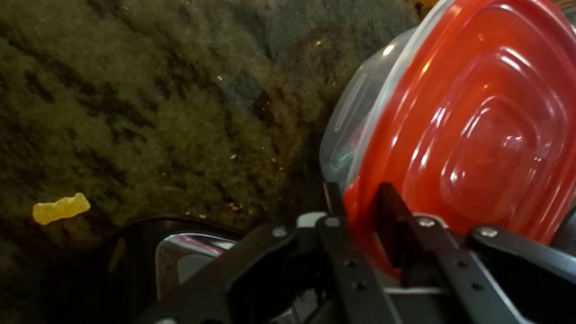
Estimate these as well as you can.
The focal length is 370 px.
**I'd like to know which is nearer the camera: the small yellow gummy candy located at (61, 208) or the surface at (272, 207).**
The small yellow gummy candy located at (61, 208).

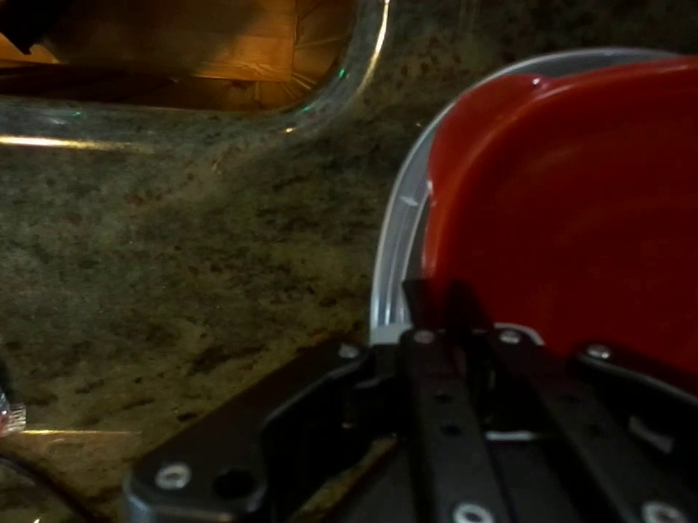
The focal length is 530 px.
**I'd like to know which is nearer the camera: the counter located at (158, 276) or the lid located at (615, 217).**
The lid.

